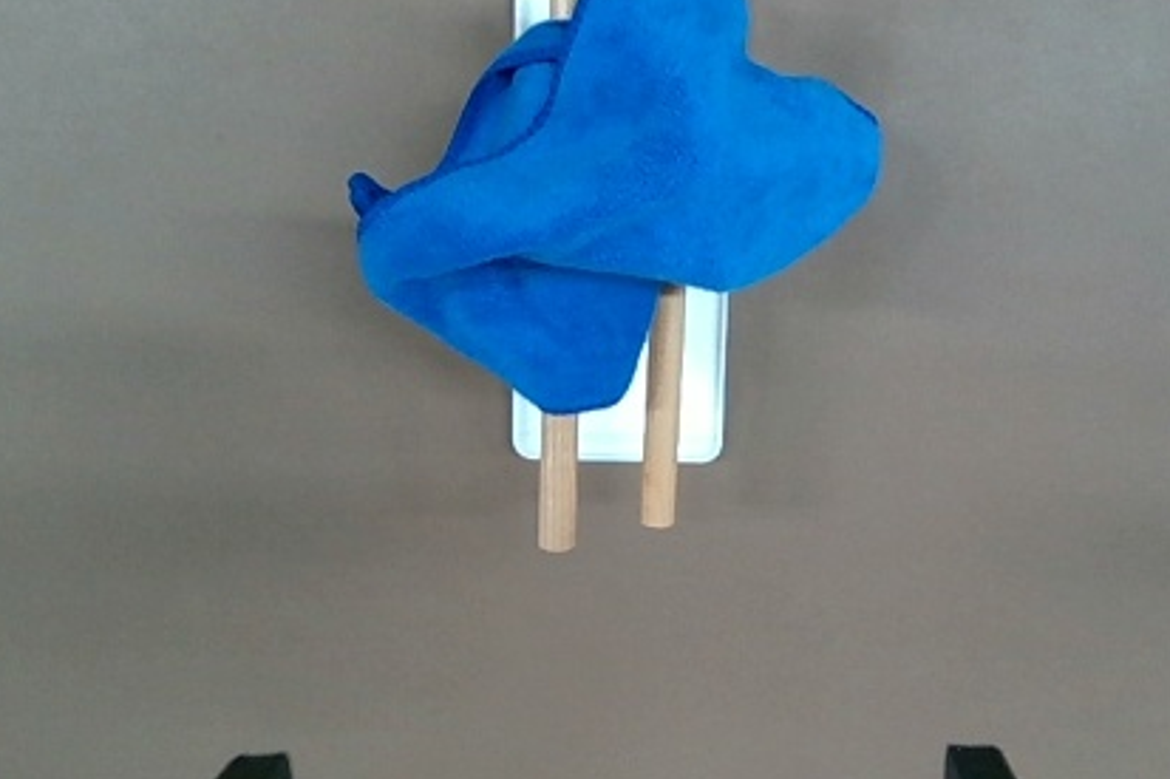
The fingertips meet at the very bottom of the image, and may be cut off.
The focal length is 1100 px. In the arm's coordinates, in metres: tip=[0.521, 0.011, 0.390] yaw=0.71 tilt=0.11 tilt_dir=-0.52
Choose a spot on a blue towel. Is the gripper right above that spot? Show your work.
Blue towel: pixel (624, 160)
Where the gripper would land: (641, 382)
Gap right in the image ≈ -0.003 m
Gap up in the image ≈ 0.087 m
Image right, in the arm's axes = (cos(yaw), sin(yaw)) = (cos(0.71), sin(0.71)) = (0.758, 0.652)
Image up, in the arm's axes = (-sin(yaw), cos(yaw)) = (-0.652, 0.758)
Move = gap right × image right + gap up × image up = -0.003 × (0.758, 0.652) + 0.087 × (-0.652, 0.758) = (-0.059, 0.064) m
Goal = tip + move = (0.521, 0.011) + (-0.059, 0.064) = (0.462, 0.075) m
Length of the move = √((-0.059)² + 0.064²) = 0.087 m
Lined up (within 0.02 m)? 0.087 ≥ 0.02, so no
